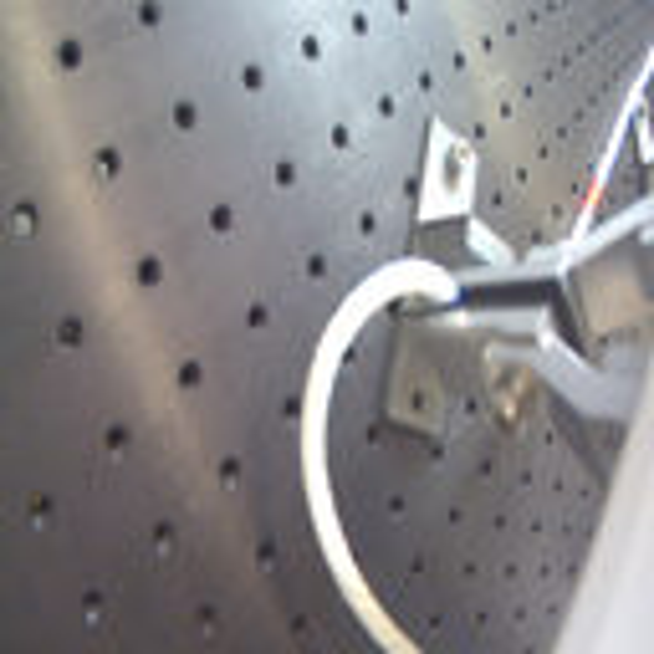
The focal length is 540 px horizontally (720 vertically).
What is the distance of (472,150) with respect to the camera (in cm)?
21.3

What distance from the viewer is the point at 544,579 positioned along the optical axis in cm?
26.1

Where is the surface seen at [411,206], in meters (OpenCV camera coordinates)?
(0.029, -0.034, 0.194)

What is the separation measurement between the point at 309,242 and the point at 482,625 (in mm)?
158

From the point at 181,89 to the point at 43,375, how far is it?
6.9cm

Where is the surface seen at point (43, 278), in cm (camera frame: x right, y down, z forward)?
(-7.1, -1.0, 12.0)

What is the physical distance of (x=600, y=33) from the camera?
30.3 centimetres

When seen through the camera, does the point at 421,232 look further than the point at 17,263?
Yes

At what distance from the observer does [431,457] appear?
20.9cm

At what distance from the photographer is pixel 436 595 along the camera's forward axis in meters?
0.207

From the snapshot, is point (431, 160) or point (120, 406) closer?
point (120, 406)

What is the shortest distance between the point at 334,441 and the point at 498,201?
117mm

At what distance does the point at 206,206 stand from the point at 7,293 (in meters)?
0.058

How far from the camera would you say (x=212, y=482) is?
5.84 inches

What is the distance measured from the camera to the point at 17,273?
116mm

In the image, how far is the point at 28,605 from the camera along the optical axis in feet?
0.381

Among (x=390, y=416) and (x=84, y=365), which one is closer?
(x=84, y=365)
